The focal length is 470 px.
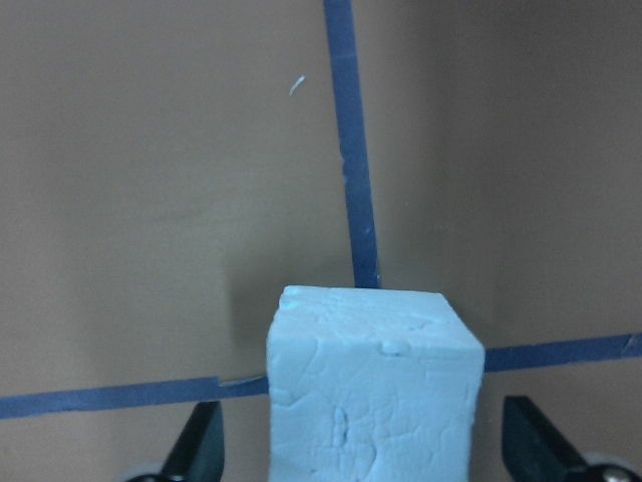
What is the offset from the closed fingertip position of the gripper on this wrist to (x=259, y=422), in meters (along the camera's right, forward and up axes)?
(-0.039, 0.034, -0.017)

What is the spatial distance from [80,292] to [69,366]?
0.105 feet

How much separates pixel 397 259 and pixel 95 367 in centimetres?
13.1

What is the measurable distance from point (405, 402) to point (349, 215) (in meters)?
0.076

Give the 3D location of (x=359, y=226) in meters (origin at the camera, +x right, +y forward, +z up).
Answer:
(0.014, 0.179, 0.006)

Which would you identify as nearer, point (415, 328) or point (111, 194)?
point (415, 328)

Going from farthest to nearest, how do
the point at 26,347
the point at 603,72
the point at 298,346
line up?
the point at 26,347
the point at 603,72
the point at 298,346

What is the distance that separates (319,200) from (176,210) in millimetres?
56

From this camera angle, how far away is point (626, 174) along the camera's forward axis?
174mm

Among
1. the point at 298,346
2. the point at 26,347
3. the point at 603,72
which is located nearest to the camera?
the point at 298,346

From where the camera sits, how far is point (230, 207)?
179mm

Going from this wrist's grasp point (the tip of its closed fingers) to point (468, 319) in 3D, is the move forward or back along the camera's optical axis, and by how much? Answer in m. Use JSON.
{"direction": "forward", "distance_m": 0.024}

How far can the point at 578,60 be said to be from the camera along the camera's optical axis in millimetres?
167

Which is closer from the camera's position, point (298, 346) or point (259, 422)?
point (298, 346)

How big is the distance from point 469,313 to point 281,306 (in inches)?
3.07

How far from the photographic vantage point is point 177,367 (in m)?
0.191

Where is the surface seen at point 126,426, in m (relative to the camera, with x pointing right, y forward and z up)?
(-0.083, 0.196, -0.077)

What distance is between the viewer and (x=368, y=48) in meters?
0.168

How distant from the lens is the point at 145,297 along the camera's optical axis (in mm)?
186

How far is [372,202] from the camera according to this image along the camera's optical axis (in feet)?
0.583

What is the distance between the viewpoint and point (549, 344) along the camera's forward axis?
185mm

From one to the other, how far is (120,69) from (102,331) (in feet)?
0.337

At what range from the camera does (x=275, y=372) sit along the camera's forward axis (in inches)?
4.99

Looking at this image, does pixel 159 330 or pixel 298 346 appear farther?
pixel 159 330

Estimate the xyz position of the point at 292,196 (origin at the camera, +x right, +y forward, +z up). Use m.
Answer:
(-0.012, 0.178, 0.018)

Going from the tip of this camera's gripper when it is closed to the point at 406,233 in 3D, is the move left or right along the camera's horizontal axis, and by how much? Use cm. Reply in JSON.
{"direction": "right", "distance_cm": 2.0}

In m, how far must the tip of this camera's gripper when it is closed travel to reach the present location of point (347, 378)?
0.040
